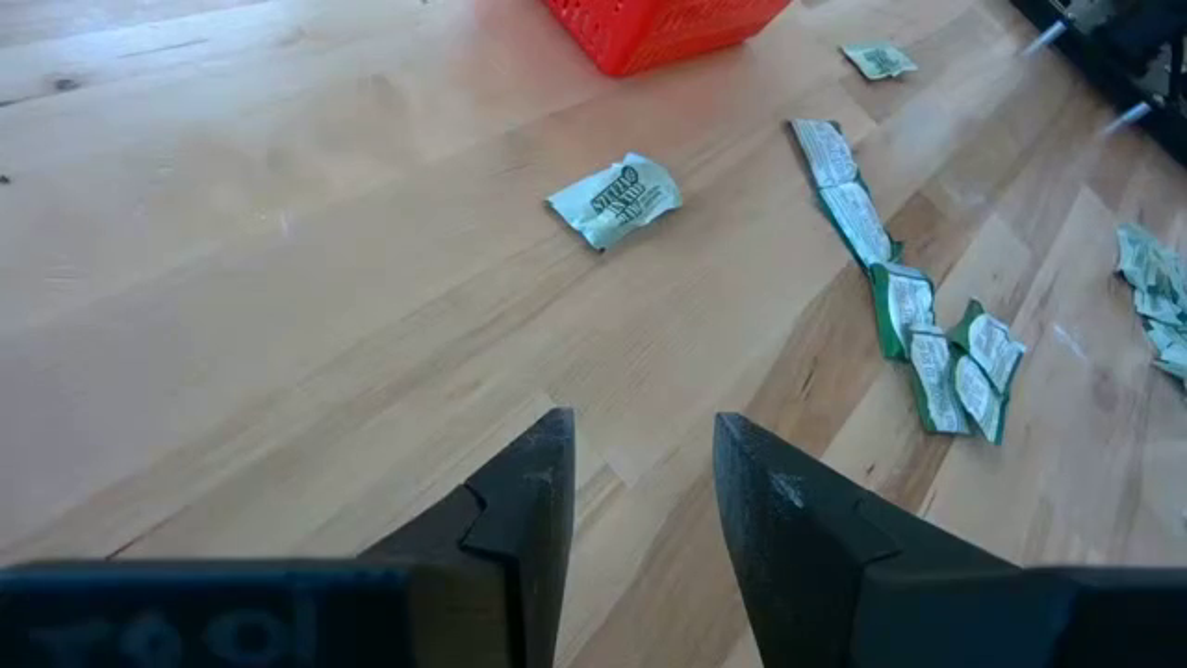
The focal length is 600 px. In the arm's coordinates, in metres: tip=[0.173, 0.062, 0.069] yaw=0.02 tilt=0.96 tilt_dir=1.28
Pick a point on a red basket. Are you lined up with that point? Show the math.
Red basket: pixel (637, 34)
Going straight down, the gripper lands at: (524, 540)
Error right in the image: about 0.026 m
Error up in the image: about 0.206 m
Image right, in the arm's axes = (cos(yaw), sin(yaw)) = (cos(0.02), sin(0.02)) = (1.000, 0.020)
Image up, in the arm's axes = (-sin(yaw), cos(yaw)) = (-0.020, 1.000)
Move = error right * image right + error up * image up = 0.026 * (1.000, 0.020) + 0.206 * (-0.020, 1.000) = (0.022, 0.207) m
Target = tip + move = (0.173, 0.062) + (0.022, 0.207) = (0.195, 0.269) m
Length of the move = sqrt(0.022^2 + 0.207^2) = 0.208 m
Lined up (within 0.02 m)? 0.208 >= 0.02, so no
